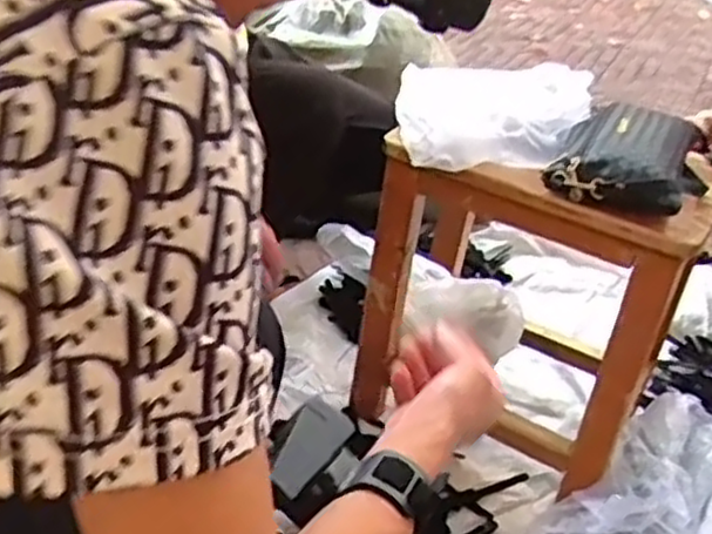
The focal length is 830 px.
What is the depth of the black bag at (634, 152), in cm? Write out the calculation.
Opposite edges: (551, 162), (703, 193)
True size across the line of sight ≈ 15.6 cm
Size in the image = sqrt((703 - 551)^2 + (193 - 162)^2) = 155 px
Depth = focal length * true size / size in the image = 830 * 15.6 / 155 = 83.5 cm
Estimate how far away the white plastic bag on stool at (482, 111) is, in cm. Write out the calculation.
Opposite edges: (395, 115), (590, 111)
True size across the line of sight ≈ 20.7 cm
Size in the image = sqrt((590 - 395)^2 + (115 - 111)^2) = 195 px
Depth = focal length * true size / size in the image = 830 * 20.7 / 195 = 88.1 cm
